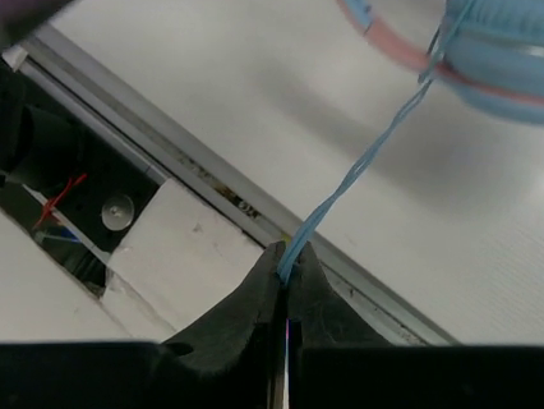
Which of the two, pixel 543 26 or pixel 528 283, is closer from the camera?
pixel 543 26

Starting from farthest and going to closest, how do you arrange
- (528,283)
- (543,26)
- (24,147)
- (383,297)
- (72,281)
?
(72,281), (24,147), (383,297), (528,283), (543,26)

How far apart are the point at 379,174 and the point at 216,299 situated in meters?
0.151

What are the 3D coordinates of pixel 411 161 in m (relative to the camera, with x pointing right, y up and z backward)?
(0.098, 0.030, -0.346)

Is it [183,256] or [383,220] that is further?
[183,256]

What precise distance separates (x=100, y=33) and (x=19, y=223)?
182mm

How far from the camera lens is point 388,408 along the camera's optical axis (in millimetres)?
31

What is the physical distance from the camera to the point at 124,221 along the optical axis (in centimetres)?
41.4

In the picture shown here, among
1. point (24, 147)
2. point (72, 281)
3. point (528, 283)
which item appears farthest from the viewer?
point (72, 281)

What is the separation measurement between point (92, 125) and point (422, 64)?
304 mm

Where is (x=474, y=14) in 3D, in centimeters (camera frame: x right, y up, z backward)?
(8.8, 8.3, -21.1)

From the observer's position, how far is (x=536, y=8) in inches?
7.86

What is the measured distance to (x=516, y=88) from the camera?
0.705 ft

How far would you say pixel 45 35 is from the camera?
1.567 feet

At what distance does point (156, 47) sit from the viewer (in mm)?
433

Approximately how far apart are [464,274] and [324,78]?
17.3 centimetres

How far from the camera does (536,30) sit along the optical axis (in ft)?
0.653

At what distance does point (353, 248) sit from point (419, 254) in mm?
46

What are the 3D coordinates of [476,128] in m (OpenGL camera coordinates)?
(0.140, 0.052, -0.334)

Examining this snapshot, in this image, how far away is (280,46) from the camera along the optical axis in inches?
15.48

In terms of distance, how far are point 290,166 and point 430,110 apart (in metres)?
0.109

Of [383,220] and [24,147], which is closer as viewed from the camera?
[383,220]

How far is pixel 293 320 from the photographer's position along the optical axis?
88mm
